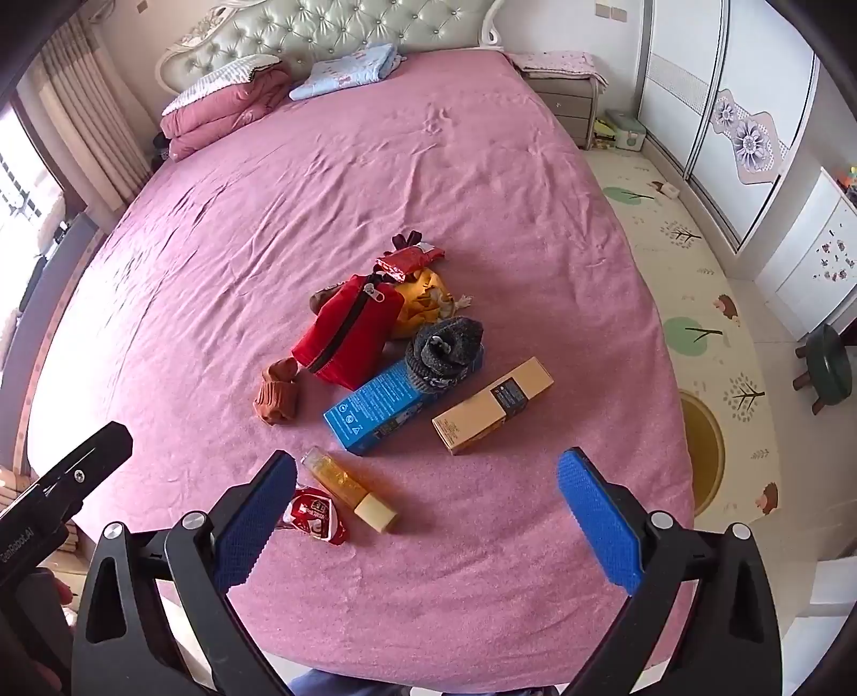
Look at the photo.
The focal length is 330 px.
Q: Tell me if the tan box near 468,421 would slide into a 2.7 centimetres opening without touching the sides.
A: No.
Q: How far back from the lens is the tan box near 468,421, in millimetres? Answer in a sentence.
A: From the viewpoint of this photo, the tan box near 468,421 is 310 millimetres away.
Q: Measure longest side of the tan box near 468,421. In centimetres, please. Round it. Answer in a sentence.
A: Based on the photo, the length of the tan box near 468,421 is estimated at 13 centimetres.
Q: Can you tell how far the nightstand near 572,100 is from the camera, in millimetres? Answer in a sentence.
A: The camera is separated from the nightstand near 572,100 by 1150 millimetres.
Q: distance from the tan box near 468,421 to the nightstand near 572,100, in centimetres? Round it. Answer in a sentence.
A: Going straight from the tan box near 468,421 to the nightstand near 572,100 covers 175 centimetres.
